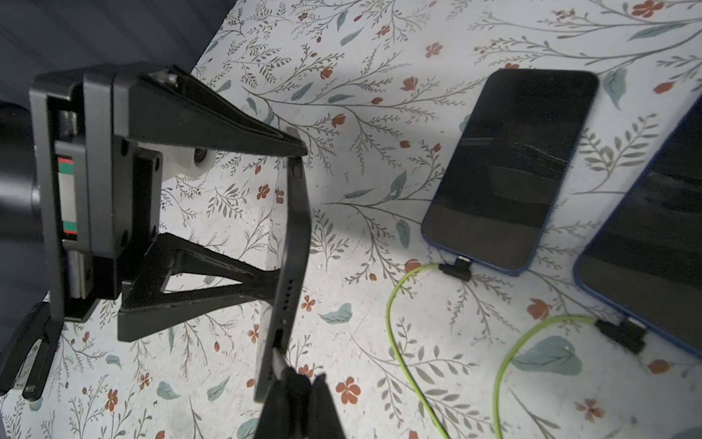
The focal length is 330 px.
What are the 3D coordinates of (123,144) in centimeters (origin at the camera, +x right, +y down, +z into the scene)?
(-8.7, -2.7, 11.6)

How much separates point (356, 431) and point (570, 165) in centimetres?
21.8

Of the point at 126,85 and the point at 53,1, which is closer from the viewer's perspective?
the point at 126,85

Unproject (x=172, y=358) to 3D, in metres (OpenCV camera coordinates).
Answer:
(-0.171, 0.123, 0.299)

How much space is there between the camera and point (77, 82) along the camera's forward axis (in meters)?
0.10

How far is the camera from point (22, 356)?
332 mm

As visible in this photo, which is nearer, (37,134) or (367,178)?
(37,134)

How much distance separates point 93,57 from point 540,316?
61.6 centimetres

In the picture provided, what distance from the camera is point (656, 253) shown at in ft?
0.68

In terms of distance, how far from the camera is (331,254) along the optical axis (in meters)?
0.28

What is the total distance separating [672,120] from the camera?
23.7cm

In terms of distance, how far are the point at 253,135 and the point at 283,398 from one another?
91 millimetres

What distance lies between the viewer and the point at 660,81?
248 mm

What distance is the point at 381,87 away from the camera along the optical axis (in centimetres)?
34.1

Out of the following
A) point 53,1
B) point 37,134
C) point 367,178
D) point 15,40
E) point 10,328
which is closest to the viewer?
point 37,134

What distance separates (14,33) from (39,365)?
0.40 meters

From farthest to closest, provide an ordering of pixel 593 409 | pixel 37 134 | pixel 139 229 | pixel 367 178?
pixel 367 178 > pixel 593 409 > pixel 139 229 > pixel 37 134

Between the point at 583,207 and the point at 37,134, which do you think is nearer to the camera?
the point at 37,134

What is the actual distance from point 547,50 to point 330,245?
22.6 centimetres

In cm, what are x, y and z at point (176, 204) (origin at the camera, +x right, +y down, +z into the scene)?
(-22.0, -1.8, 39.2)

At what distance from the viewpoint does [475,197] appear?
25.4 cm

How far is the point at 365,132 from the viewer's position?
1.060 ft

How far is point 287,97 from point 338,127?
0.317 feet
